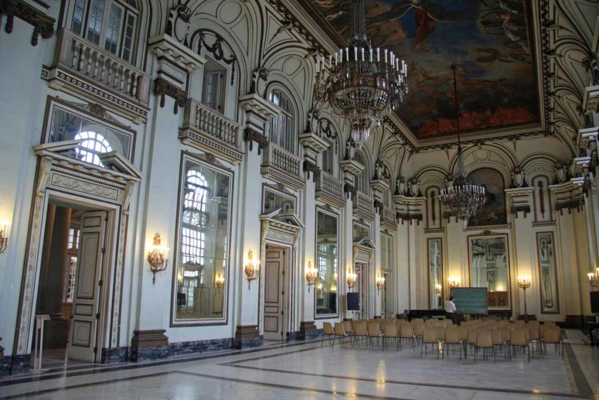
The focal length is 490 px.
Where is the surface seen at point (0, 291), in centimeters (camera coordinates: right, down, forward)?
(-441, 135, 721)

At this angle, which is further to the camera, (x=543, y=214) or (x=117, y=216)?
(x=543, y=214)

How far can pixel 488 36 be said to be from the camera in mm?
15094

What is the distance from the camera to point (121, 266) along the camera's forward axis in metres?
9.40

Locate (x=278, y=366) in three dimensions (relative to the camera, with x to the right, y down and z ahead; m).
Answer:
(-0.41, 3.16, 9.29)

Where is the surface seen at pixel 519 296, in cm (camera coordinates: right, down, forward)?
(999, 435, 2212)

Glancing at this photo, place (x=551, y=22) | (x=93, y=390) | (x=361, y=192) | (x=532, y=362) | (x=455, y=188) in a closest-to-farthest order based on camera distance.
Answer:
(x=93, y=390), (x=532, y=362), (x=551, y=22), (x=455, y=188), (x=361, y=192)

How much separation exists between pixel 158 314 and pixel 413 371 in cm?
508

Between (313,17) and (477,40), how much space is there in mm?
5499

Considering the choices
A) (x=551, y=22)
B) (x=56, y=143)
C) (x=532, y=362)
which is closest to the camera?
(x=56, y=143)

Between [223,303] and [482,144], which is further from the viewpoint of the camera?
[482,144]

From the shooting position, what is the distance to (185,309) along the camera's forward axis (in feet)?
35.2

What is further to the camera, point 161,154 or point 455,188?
point 455,188

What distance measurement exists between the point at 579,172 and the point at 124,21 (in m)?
17.3

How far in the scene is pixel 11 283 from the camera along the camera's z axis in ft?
24.6

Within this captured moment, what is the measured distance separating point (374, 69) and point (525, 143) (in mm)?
16735

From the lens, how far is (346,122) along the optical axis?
1867 cm

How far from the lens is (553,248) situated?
21969 mm

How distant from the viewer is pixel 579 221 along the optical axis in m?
21.2

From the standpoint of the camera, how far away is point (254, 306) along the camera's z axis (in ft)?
41.3

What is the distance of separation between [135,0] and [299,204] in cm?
754

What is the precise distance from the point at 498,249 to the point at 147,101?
18.7 meters

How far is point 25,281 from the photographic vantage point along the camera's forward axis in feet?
25.2
